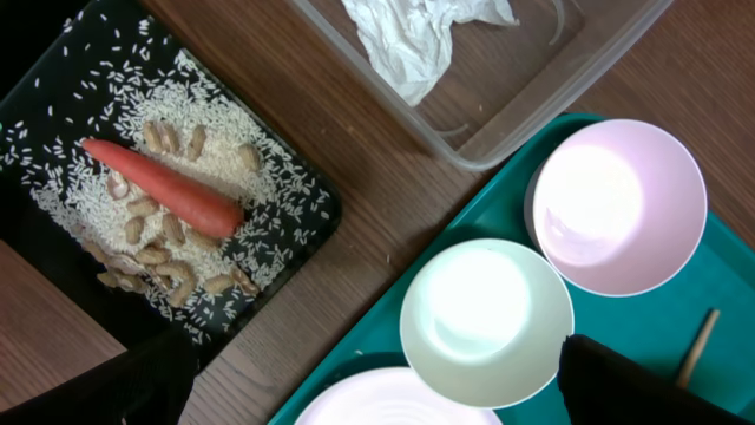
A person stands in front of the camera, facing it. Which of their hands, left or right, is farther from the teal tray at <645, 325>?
right

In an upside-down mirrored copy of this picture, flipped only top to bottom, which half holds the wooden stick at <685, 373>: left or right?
right

